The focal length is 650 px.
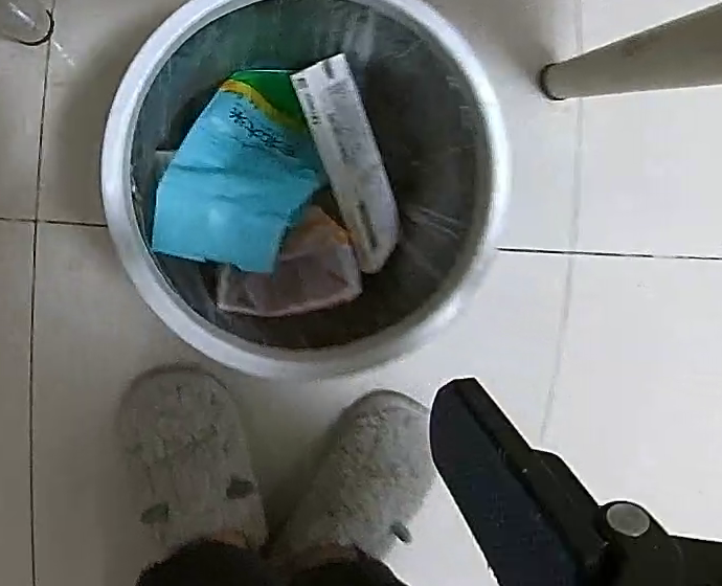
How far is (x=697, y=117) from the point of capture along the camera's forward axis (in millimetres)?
541

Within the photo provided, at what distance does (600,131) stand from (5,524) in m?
0.58

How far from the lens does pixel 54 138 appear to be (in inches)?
15.78

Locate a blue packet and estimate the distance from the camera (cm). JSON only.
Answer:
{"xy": [234, 181], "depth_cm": 39.4}

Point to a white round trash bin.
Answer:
(172, 35)

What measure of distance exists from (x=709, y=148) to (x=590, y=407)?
265mm

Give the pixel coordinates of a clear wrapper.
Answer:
(292,280)

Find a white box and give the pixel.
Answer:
(350, 150)

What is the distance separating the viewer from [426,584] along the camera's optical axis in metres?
0.53

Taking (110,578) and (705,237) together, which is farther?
(705,237)

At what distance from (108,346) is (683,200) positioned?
0.52 meters

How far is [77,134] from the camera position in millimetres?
404

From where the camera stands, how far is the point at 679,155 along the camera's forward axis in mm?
541

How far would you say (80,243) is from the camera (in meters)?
0.42

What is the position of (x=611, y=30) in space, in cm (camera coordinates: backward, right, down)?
(-50.3, 23.4, -21.2)

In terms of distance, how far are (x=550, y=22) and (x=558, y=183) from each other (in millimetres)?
132

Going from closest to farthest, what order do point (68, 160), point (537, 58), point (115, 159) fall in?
point (115, 159)
point (68, 160)
point (537, 58)

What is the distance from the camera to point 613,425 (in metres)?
0.57

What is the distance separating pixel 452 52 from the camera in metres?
0.36

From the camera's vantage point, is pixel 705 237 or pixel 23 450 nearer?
pixel 23 450

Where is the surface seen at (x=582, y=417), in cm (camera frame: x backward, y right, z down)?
(-55.5, 20.5, 11.5)
